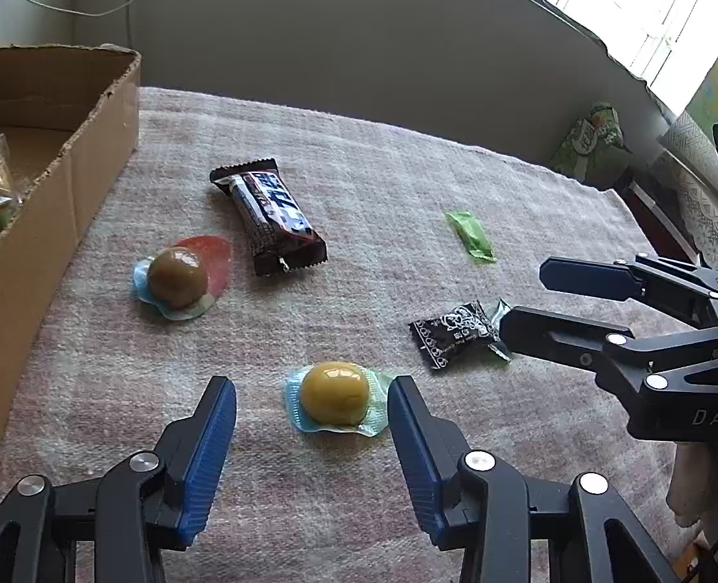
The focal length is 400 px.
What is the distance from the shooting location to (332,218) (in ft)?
0.767

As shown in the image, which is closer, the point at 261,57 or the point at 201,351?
the point at 201,351

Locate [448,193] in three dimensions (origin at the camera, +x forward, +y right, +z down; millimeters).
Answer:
(300, 71, -76)

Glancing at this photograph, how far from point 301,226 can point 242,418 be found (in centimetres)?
9.6

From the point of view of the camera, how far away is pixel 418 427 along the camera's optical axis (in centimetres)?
9.2

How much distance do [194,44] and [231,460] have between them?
67.0 cm

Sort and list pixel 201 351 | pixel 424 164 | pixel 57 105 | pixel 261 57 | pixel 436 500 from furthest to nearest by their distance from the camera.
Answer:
1. pixel 261 57
2. pixel 424 164
3. pixel 57 105
4. pixel 201 351
5. pixel 436 500

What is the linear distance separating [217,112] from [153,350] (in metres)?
0.199

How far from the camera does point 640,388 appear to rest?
0.099 m

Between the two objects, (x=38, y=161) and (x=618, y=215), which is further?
(x=618, y=215)

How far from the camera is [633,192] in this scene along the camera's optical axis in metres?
0.809

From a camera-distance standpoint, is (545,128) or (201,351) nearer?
(201,351)

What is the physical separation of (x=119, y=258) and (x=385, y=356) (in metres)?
0.137

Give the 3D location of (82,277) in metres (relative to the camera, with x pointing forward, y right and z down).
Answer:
(0.151, -0.126, -0.006)

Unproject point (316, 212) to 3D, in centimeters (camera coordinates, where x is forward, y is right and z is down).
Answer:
(23.2, -2.5, -4.7)

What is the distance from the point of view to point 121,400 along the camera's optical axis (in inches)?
4.97

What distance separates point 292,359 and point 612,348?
12.9cm

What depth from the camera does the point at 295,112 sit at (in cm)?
30.1

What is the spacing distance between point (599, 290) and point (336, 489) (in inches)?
6.54

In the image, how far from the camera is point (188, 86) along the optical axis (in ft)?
1.958

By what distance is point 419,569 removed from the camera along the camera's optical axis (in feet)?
0.420

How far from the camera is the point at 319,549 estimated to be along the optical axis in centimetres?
12.2

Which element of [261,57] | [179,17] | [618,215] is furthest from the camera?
[261,57]
